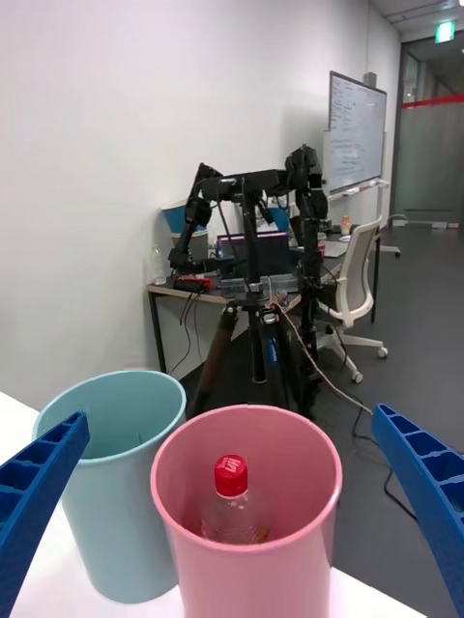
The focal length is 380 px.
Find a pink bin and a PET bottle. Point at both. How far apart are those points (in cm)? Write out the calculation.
Pink bin: pixel (246, 554), depth ≈ 25.7 cm
PET bottle: pixel (229, 507), depth ≈ 34.3 cm
Offset across the image ≈ 1.6 cm
Depth offset = 34.3 − 25.7 = 8.6 cm
Distance = √(offset across the image² + depth offset²) = √(1.6² + 8.6²) = 8.7 cm
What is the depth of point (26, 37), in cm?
133.4
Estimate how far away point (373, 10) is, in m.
4.151
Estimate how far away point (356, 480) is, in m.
1.566
